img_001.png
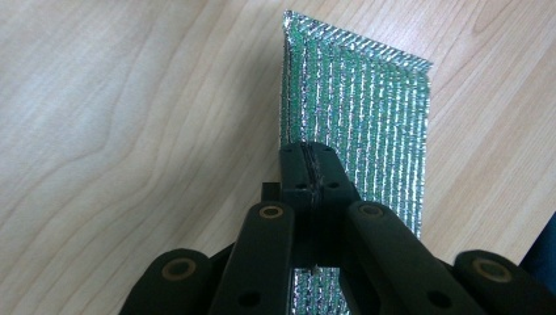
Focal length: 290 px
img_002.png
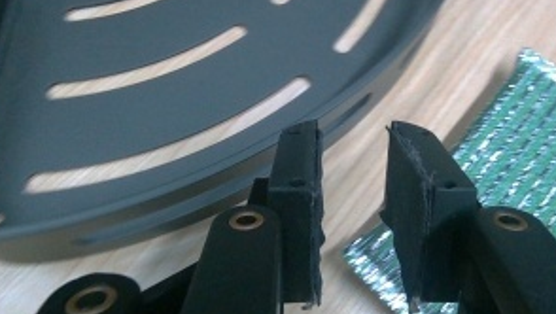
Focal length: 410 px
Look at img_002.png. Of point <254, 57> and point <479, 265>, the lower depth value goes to point <479, 265>.
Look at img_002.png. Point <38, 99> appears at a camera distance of 17.7 cm.
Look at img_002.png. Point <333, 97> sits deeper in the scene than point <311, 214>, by 10.1 cm.
